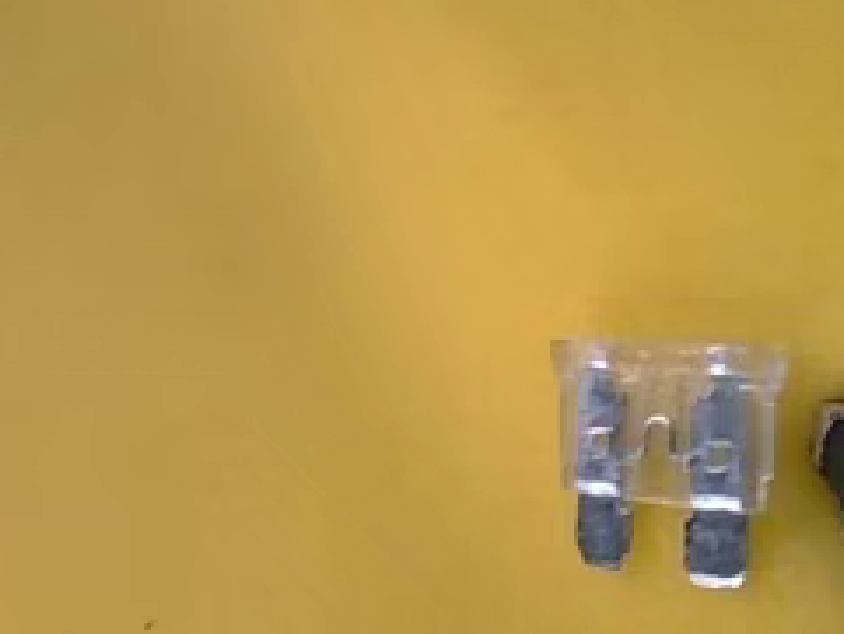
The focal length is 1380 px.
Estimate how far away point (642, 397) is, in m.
0.105
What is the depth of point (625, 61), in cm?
11.4
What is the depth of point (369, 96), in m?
0.136
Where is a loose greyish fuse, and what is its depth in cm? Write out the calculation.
Position in the image: (663, 450)
Opposite edges: (564, 460), (774, 469)
Size in pixels = sqrt((774 - 564)^2 + (469 - 460)^2) = 210 px
True size ≈ 1.6 cm
Distance = focal length * true size / size in pixels = 1380 * 1.6 / 210 = 10.5 cm
